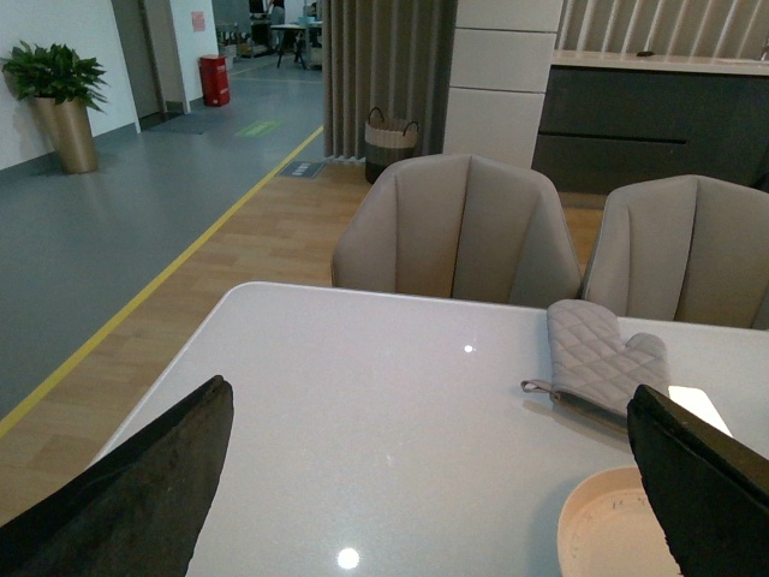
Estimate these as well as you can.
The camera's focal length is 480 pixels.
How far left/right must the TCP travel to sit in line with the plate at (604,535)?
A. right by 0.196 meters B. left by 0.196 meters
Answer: A. right by 0.196 meters
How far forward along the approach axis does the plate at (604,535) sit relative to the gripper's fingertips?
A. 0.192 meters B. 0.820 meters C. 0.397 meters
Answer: A. 0.192 meters
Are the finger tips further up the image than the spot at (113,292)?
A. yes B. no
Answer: B. no
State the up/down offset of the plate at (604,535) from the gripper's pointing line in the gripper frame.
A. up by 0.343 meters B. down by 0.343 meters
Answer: B. down by 0.343 meters
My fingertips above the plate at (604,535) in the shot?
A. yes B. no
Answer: A. yes
